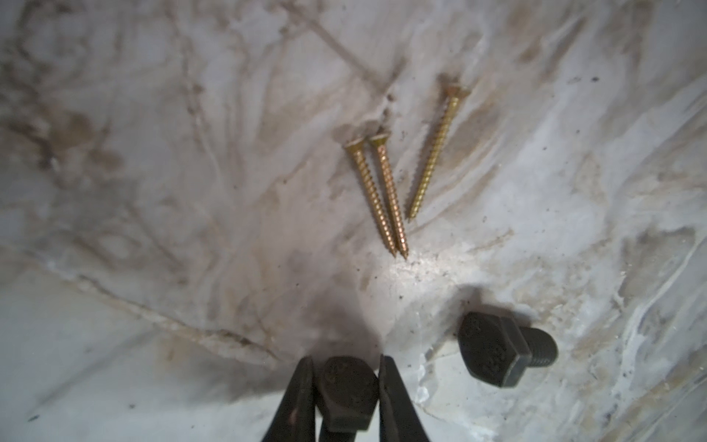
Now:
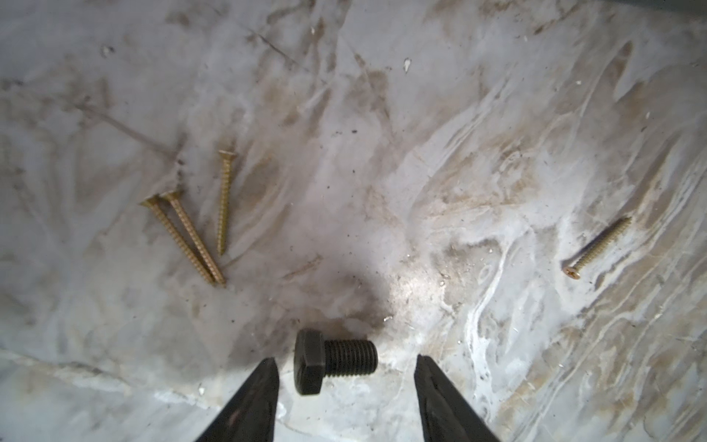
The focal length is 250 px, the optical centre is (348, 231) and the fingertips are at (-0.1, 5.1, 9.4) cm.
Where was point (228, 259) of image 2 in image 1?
[414, 225]
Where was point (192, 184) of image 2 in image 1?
[396, 128]
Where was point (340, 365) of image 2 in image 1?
[536, 358]
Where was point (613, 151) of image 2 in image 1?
out of view
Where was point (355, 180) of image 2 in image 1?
[576, 143]
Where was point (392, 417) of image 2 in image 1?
[527, 407]
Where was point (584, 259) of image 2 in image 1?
out of view
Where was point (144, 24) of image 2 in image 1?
out of view
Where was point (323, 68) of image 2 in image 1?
out of view
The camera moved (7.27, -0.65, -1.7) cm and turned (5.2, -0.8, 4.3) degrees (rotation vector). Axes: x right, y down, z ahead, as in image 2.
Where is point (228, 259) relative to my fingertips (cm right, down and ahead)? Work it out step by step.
In image 1: (414, 225)
Lens distortion: small
Corrected for the turn = (414, 225) rotated by (-5.2, 0.8, -4.3) degrees = (418, 243)
Shift in x = 418 − 228 = 190 px
Pixels from centre = 418 − 348 = 70 px
Depth = (focal length × move right − pixels from centre × move ahead) / shift = (250 × 7.27 − 70 × (-1.7)) / 190 = (1817.5 − (-119)) / 190 = 1936.5 / 190 = 10.2 cm
Right of the camera = (x − centre x) × depth / focal length = (228 − 348) × 10.2 / 250 = -4.9 cm
Down from the camera = (y − centre y) × depth / focal length = (259 − 231) × 10.2 / 250 = 1.1 cm
Offset = (right, down, depth) − fingertips = (-4.9, 1.1, 10.2) − (-0.1, 5.1, 9.4) = (-4.8, -4.0, 0.8) cm
Is that point where the fingertips would close? no
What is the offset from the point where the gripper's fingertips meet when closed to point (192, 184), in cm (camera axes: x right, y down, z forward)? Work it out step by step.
In image 1: (396, 128)
Lens distortion: small
Corrected for the turn = (396, 128) rotated by (-5.2, 0.8, -4.3) degrees = (391, 150)
Shift in x = 391 − 192 = 199 px
Pixels from centre = 391 − 348 = 43 px
Depth = (focal length × move right − pixels from centre × move ahead) / shift = (250 × 7.27 − 43 × (-1.7)) / 199 = (1817.5 − (-73.1)) / 199 = 1890.6 / 199 = 9.5 cm
Right of the camera = (x − centre x) × depth / focal length = (192 − 348) × 9.5 / 250 = -5.9 cm
Down from the camera = (y − centre y) × depth / focal length = (184 − 231) × 9.5 / 250 = -1.8 cm
Offset = (right, down, depth) − fingertips = (-5.9, -1.8, 9.5) − (-0.1, 5.1, 9.4) = (-5.8, -6.9, 0.1) cm
Is that point where the fingertips would close? no
